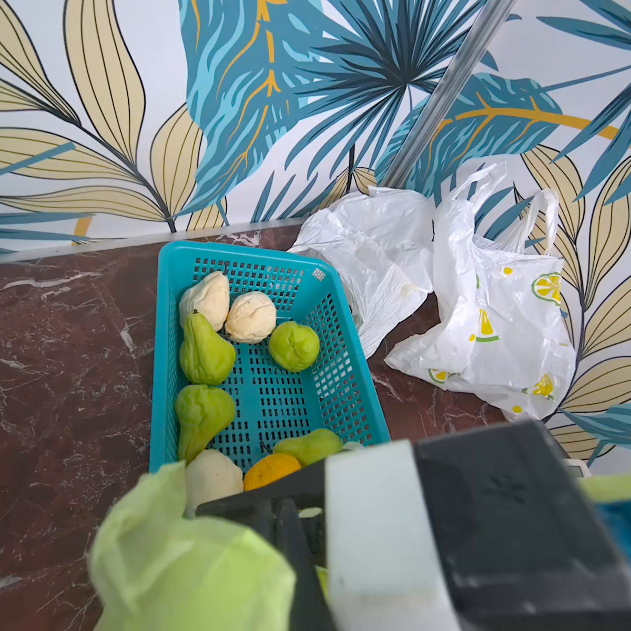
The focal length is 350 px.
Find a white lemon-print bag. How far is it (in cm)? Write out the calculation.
Position in the image: (498, 328)
Endpoints: (470, 392), (537, 193)
Size in the image = √((537 - 470)² + (392 - 193)²) = 210 px
Real size ≈ 36.7 cm
Depth = focal length × real size / size in the image = 350 × 36.7 / 210 = 61.2 cm
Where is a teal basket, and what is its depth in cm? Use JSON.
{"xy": [284, 393], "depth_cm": 52.0}
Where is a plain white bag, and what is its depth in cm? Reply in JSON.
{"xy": [372, 257], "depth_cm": 58.1}
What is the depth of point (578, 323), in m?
0.624
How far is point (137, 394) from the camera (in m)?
0.453
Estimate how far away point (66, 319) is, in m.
0.477
